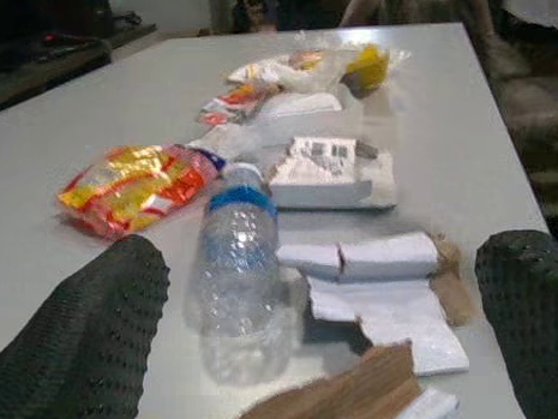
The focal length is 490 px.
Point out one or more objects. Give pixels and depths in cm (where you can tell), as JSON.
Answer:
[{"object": "white box", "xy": [328, 168], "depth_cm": 37.5}, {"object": "orange snack bag", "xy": [135, 185], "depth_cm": 38.6}, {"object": "clear plastic bottle", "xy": [240, 275]}]

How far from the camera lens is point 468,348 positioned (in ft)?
0.765

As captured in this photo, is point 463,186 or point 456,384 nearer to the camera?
point 456,384

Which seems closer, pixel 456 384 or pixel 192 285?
pixel 456 384

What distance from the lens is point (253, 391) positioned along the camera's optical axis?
222mm

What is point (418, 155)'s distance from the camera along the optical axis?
0.441m

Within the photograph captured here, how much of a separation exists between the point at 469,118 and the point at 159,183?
1.095 ft

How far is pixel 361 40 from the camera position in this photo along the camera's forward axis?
3.041 feet

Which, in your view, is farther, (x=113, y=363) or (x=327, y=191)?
(x=327, y=191)

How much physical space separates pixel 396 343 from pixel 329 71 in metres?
0.397

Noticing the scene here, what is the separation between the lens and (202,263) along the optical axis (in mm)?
262

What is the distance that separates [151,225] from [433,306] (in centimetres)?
21.3

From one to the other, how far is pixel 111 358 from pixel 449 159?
1.323ft

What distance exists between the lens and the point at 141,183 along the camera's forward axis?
1.278 ft

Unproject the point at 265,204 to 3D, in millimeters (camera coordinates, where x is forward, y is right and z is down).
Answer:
(299, -8, -3)

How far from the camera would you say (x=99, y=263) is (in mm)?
84

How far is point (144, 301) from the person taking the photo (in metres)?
0.087

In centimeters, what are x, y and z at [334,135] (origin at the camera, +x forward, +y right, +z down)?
(48.6, 5.5, -7.3)
